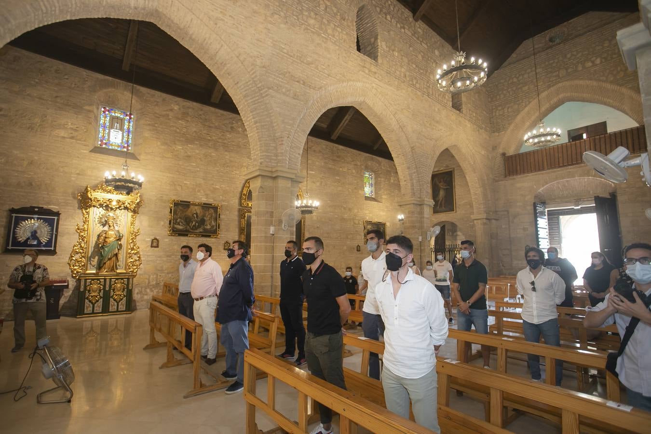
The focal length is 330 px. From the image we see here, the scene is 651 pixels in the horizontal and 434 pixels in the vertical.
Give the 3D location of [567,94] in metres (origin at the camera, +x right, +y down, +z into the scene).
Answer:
(9.56, -4.84, 13.10)

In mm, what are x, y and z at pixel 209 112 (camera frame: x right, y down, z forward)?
(-3868, -3498, 11078)

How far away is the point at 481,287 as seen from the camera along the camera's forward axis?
13.5 ft

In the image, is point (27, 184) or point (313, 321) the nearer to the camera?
point (313, 321)

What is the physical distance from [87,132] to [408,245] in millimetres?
9808

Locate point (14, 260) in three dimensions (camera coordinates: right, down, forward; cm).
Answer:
(-715, 99, 763)

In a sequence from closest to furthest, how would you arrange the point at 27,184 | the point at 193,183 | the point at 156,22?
the point at 156,22 → the point at 27,184 → the point at 193,183

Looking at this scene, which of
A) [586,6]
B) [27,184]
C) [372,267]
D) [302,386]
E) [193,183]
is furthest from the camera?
[586,6]

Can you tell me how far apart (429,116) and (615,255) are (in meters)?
7.85

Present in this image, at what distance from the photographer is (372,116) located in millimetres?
10203

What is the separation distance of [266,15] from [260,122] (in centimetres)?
248

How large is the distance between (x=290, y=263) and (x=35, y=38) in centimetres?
904

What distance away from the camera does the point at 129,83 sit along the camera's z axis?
31.6ft

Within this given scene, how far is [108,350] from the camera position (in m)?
5.34

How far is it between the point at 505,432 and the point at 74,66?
452 inches

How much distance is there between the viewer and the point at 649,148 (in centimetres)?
219

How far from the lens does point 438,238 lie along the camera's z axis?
63.1 feet

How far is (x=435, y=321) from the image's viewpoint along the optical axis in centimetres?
207

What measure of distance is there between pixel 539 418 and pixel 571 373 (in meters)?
1.71

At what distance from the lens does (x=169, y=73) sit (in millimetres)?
10078

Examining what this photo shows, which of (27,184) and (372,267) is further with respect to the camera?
(27,184)

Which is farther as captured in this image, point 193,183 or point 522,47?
point 522,47

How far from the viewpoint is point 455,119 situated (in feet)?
43.3
